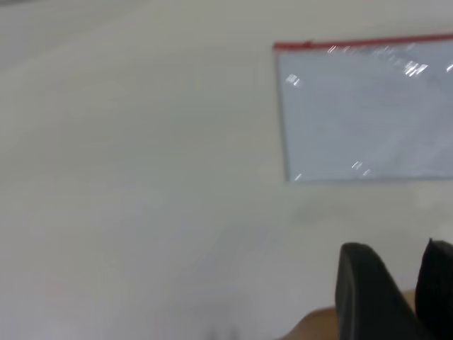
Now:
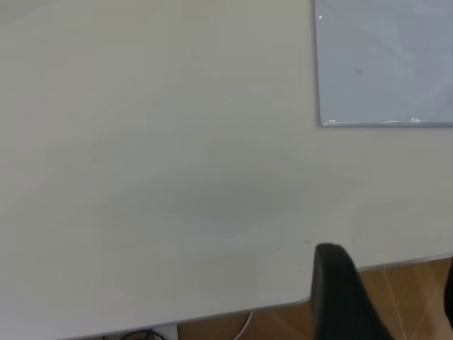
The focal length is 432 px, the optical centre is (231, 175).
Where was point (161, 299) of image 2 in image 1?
out of view
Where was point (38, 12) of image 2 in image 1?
[12, 73]
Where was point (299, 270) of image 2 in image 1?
[270, 318]
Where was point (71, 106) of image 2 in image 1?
[56, 173]
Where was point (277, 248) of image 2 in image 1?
[251, 300]
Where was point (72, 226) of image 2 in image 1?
[70, 291]
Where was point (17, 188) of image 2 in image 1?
[15, 258]
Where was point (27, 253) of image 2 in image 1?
[33, 319]
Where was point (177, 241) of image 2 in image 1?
[165, 299]
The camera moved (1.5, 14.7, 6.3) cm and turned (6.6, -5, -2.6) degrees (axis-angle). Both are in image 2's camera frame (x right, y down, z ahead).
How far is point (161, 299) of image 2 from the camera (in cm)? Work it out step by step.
Match in image 1: out of view, so can't triangulate
Depth by eye ≈ 45.6 cm
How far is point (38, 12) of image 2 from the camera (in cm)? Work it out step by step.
Match in image 1: (12, 73)
Lens distortion: small
Corrected for the turn = (12, 73) rotated by (-6.6, 5, 2.6) degrees = (65, 119)
Parallax in y = 119 - 12 = 107 px
Pixels from centre = 119 - 175 = -56 px
Depth = (focal length · move down - pixels from centre · move ahead) / parallax = (432 · 14.7 - (-56) · 6.3) / 107 = (6350.4 - (-352.8)) / 107 = 6703.2 / 107 = 62.6 cm
